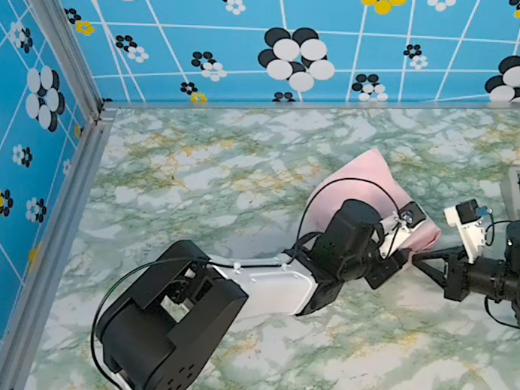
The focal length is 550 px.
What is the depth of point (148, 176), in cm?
111.1
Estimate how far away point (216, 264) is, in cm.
55.5
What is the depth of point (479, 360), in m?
0.878
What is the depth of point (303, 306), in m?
0.687
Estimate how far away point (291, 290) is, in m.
0.646
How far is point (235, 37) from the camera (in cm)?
113.1
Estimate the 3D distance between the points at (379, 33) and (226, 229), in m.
0.497
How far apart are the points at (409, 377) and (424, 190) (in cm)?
36.5
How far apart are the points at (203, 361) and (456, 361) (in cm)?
49.6
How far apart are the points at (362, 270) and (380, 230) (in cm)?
8.8
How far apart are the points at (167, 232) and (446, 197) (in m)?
0.536
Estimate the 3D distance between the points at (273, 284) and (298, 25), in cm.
66.0
